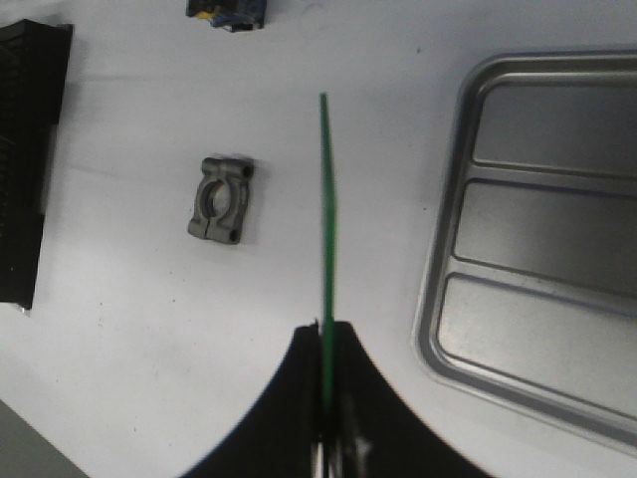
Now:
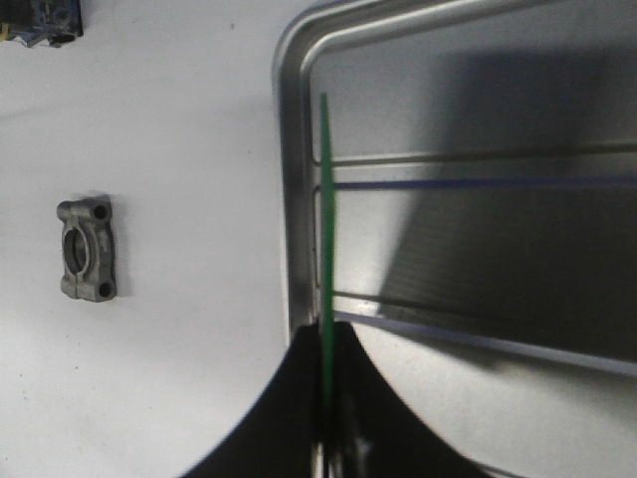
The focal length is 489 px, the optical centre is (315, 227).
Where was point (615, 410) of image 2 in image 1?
out of view
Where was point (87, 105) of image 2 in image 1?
[250, 84]
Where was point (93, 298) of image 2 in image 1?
[223, 240]
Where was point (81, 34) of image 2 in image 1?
[261, 27]
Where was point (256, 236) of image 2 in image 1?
[399, 210]
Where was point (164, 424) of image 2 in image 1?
[264, 354]
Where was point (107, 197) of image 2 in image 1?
[252, 161]
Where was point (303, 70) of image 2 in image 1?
[479, 93]
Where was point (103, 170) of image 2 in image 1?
[253, 139]
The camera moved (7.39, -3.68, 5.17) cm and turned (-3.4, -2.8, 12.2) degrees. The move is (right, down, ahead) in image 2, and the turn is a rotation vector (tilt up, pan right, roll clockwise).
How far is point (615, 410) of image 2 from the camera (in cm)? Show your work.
Match in image 1: out of view, so can't triangulate
Estimated depth ≈ 11.8 cm
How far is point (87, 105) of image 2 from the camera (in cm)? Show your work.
Match in image 1: (250, 84)
Lens distortion: small
Without the rotation = (250, 84) rotated by (3.4, 2.8, -12.2) degrees = (241, 68)
Shift in x = 241 - 87 = 154 px
Pixels from centre = 241 - 315 = -74 px
Depth = (focal length × move right - pixels from centre × move ahead) / shift = (489 × 7.39 - (-74) × 5.17) / 154 = (3613.71 - (-382.58)) / 154 = 3996.29 / 154 = 25.9 cm
